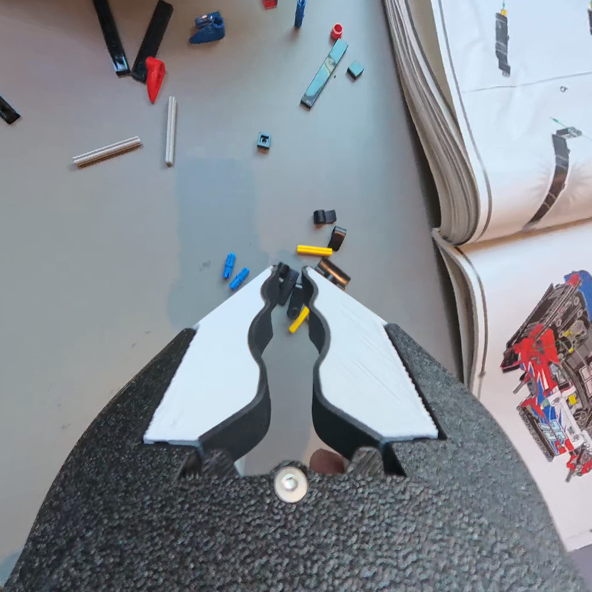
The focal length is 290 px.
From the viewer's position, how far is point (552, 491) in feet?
0.73

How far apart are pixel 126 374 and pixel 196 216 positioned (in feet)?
0.35

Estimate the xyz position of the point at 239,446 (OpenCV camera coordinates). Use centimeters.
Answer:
(-1.4, 3.7, 7.0)

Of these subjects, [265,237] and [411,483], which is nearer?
[411,483]

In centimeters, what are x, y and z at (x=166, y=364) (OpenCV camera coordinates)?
(-3.6, 1.9, 8.0)

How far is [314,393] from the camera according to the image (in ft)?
0.24

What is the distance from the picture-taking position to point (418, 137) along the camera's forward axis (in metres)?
0.20

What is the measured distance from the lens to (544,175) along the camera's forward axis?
0.16 meters

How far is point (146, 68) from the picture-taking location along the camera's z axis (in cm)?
17.3

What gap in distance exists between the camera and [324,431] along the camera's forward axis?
2.93 inches

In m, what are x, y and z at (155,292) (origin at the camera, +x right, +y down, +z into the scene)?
(-0.088, -0.002, 0.179)

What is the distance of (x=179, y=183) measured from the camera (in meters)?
0.18

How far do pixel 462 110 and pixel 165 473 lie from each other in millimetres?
209

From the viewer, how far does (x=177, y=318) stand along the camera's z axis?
18.2 cm

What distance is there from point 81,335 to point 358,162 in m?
0.21

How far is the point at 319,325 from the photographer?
103 mm

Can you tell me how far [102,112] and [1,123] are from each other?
2.14 inches

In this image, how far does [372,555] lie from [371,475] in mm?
14

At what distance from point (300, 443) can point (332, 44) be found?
0.872 feet
